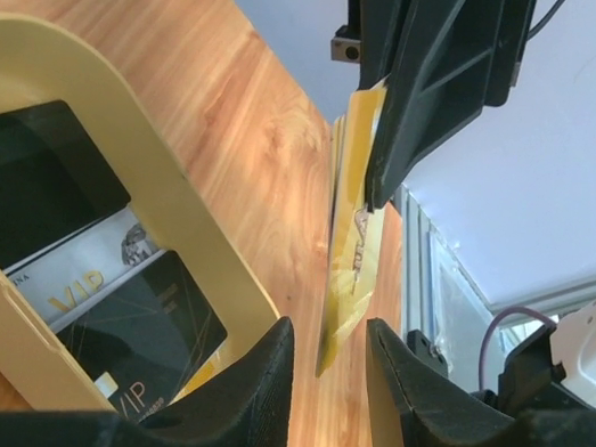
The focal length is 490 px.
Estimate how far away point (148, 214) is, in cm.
24.1
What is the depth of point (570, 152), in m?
0.566
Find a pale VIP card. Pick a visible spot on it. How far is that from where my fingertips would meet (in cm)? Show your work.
Where the fingertips would meet: pixel (332, 321), depth ≈ 14.9 cm
Pale VIP card: pixel (62, 283), depth ≈ 19.5 cm
Forward = object depth - fingertip depth = 19.5 - 14.9 = 4.6 cm
Right of the fingertips ≈ -10.8 cm
Down from the fingertips ≈ -0.9 cm
Total distance = √(forward² + right² + down²) = √(4.6² + (-10.8)² + (-0.9)²) = 11.8 cm
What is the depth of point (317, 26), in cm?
47.1
